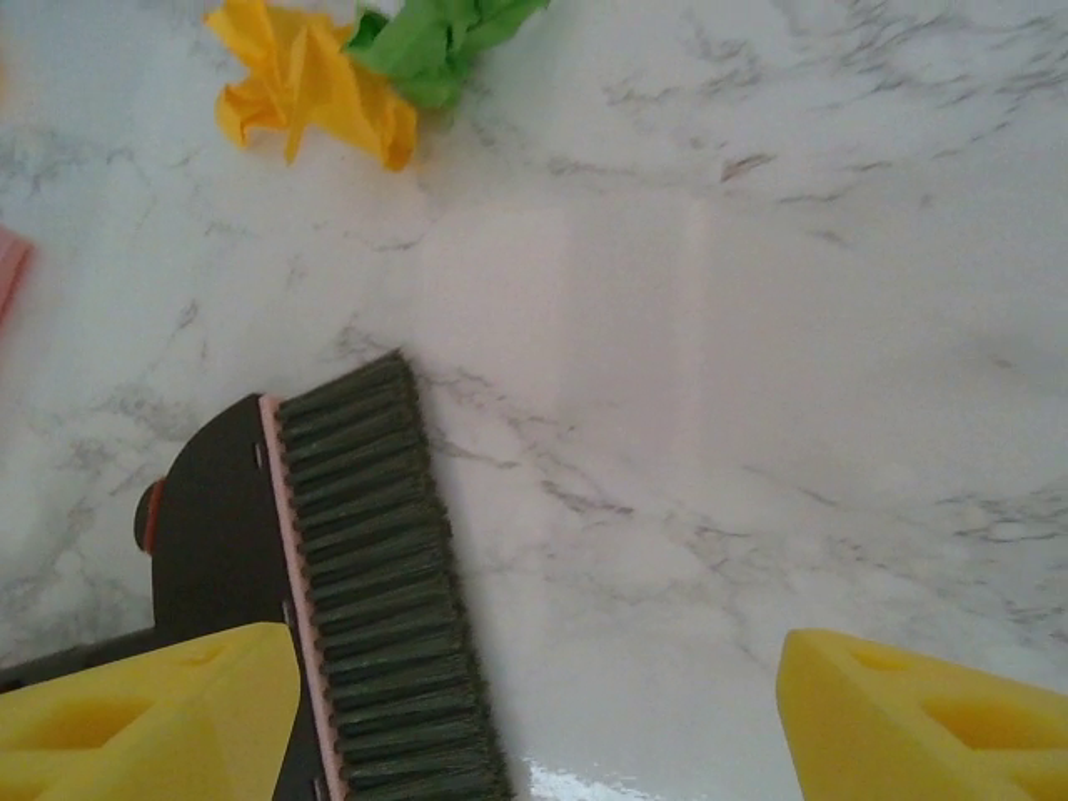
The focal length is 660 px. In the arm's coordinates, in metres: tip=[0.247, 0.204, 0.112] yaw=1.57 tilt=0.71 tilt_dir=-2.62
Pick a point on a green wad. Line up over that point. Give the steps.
Green wad: at (424, 49)
Where the gripper would land: (680, 591)
Error right in the picture ≈ -0.064 m
Error up in the picture ≈ 0.163 m
Picture right, in the arm's axes = (cos(yaw), sin(yaw)) = (cos(1.57), sin(1.57)) = (0.001, 1.000)
Picture up, in the arm's axes = (-sin(yaw), cos(yaw)) = (-1.000, 0.001)
Move = error right × picture right + error up × picture up = -0.064 × (0.001, 1.000) + 0.163 × (-1.000, 0.001) = (-0.163, -0.064) m
Goal = tip + move = (0.247, 0.204) + (-0.163, -0.064) = (0.084, 0.140) m
Length of the move = √((-0.163)² + (-0.064)²) = 0.175 m
Lined up before the move (within 0.02 m)? 0.175 ≥ 0.02, so no
